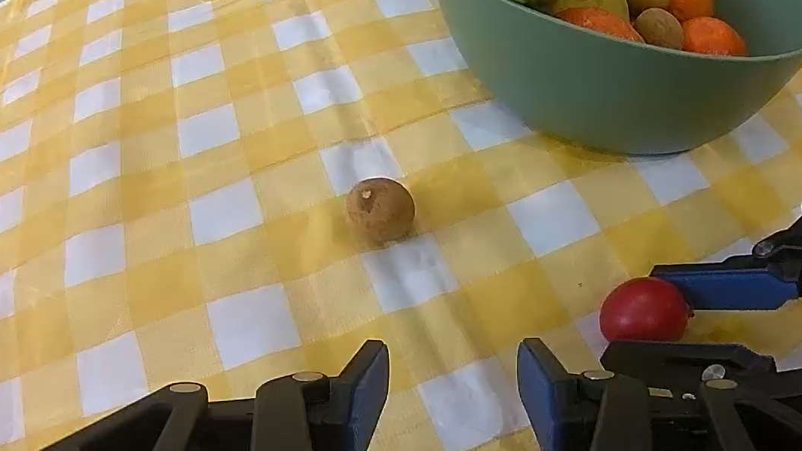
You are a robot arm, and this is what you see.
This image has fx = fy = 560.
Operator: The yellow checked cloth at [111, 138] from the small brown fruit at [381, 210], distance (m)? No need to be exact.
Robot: ~0.16 m
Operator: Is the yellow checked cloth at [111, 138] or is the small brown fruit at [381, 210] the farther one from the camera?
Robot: the yellow checked cloth
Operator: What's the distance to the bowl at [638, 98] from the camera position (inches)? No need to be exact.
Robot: ~7 in
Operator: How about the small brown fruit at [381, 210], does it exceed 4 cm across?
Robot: no
